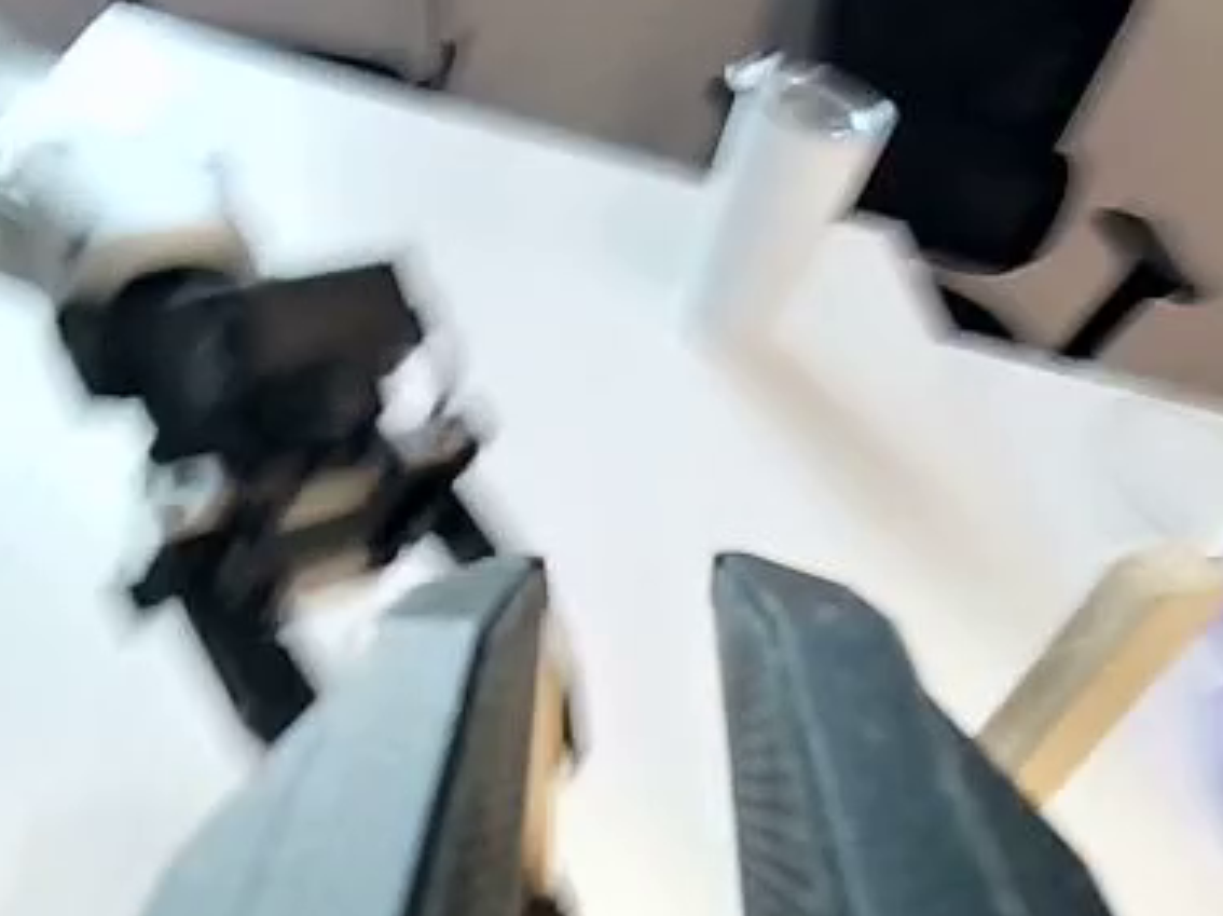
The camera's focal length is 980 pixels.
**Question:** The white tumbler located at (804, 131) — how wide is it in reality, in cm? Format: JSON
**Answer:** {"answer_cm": 8.3}

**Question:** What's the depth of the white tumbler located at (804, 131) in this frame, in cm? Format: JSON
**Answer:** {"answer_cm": 56.9}

